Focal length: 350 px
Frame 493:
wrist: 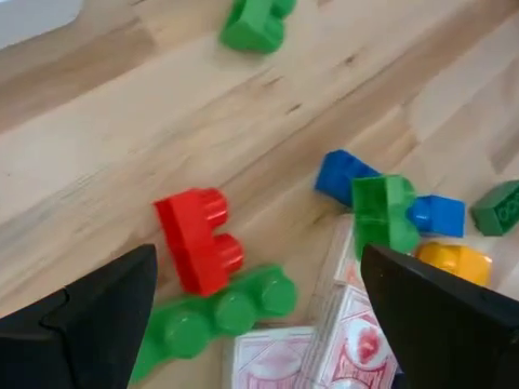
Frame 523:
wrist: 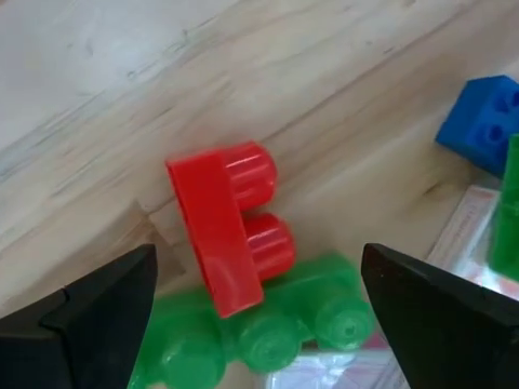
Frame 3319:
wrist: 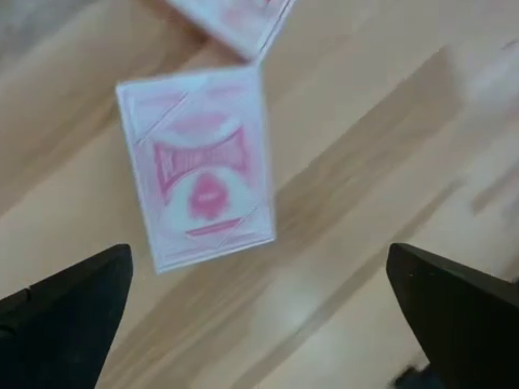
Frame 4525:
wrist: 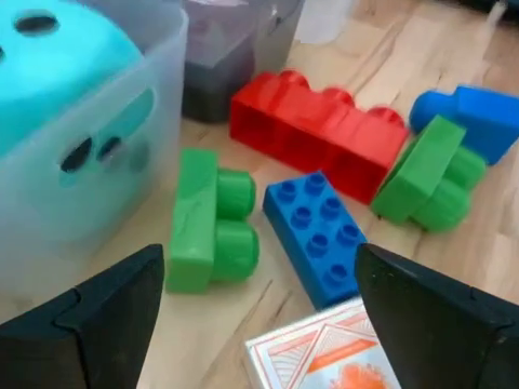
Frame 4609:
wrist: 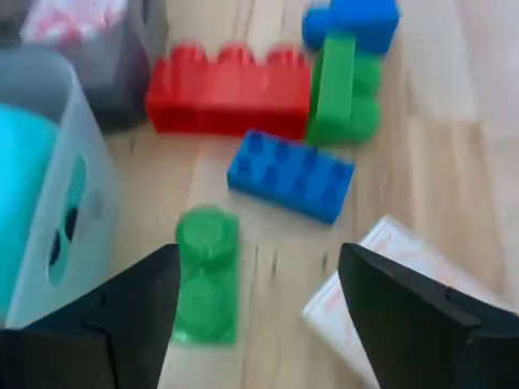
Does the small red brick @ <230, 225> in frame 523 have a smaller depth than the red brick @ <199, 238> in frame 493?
Yes
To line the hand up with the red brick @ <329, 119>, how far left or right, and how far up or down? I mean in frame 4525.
1.7 inches to the right / 1.2 inches up
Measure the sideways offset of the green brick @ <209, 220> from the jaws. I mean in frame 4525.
0.8 inches to the left
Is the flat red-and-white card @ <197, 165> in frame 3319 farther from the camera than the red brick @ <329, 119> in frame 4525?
No
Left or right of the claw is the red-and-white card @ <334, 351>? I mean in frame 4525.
Right
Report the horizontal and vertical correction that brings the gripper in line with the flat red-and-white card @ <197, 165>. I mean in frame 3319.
1.1 inches to the left / 0.5 inches up
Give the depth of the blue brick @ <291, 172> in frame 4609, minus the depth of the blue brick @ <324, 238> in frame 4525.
1.4 inches
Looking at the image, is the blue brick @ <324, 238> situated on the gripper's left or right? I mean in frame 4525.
Right
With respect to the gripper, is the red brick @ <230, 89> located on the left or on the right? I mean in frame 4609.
Left
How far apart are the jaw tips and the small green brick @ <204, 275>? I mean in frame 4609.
Around 2.6 inches
